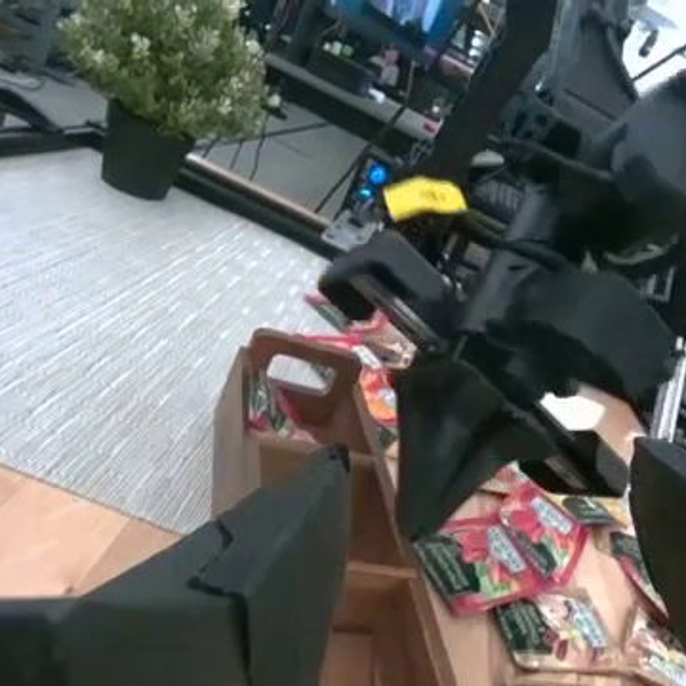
> fingertips to the red tea sachet at (545,530), forward component along the gripper's axis only? I need it in cm.
26.0 cm
> vertical offset of the red tea sachet at (545,530) from the tool axis in the gripper frame? I need it in cm.
down by 20.7 cm
> How far must the arm move sideways so the gripper is aligned with the red tea sachet at (545,530)? I need it in cm.
right by 6.9 cm
